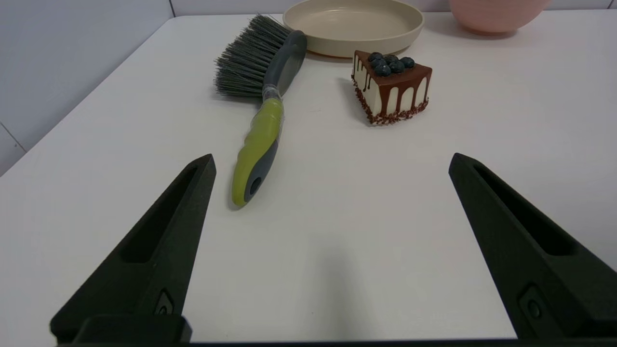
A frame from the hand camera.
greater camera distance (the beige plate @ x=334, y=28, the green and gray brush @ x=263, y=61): the beige plate
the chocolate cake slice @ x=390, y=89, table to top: 2.1 in
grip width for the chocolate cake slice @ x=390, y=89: 3.1 in
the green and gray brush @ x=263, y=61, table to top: 2.1 in
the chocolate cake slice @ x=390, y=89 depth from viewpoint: 11.3 in
